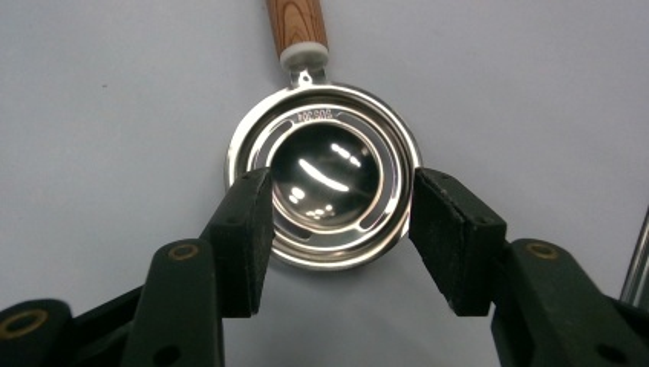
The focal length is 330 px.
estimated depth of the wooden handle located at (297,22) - 13.0 centimeters
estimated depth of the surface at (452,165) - 14.4 centimeters
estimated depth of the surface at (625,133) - 15.6 centimeters
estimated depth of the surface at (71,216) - 12.4 centimeters
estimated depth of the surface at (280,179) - 11.5 centimeters
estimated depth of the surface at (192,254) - 6.7 centimeters
